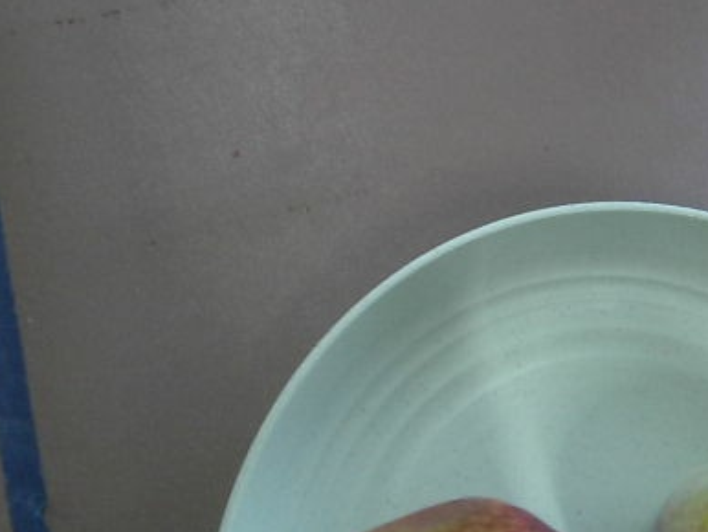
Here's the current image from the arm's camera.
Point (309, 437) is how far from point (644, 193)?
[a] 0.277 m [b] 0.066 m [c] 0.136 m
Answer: c
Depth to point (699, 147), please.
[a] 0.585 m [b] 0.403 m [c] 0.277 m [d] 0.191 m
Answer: c
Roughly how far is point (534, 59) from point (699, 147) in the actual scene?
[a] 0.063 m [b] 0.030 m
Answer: a
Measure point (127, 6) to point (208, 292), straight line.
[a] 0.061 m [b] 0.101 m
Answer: b
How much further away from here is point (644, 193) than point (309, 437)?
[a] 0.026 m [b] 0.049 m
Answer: b
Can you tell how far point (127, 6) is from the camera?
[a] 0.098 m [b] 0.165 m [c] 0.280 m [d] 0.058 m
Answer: c
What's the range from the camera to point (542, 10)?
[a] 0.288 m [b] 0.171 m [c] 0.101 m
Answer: a
